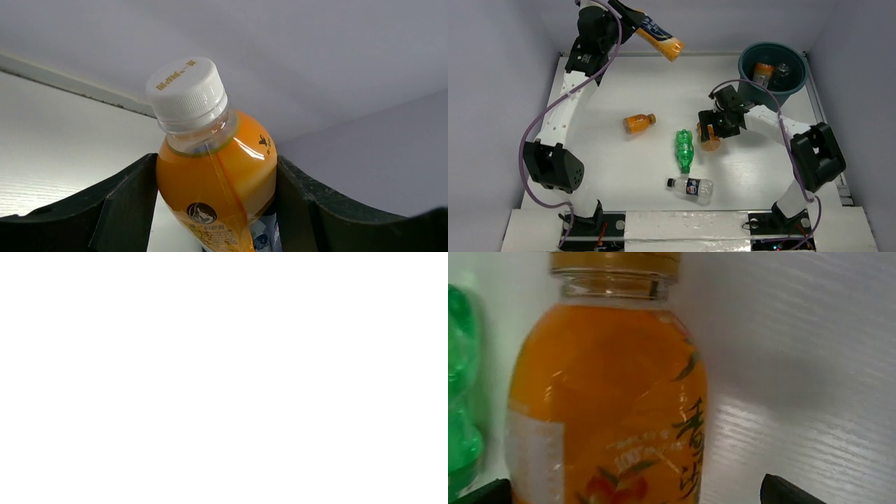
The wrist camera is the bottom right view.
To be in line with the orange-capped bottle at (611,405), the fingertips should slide 0.6 centimetres left.
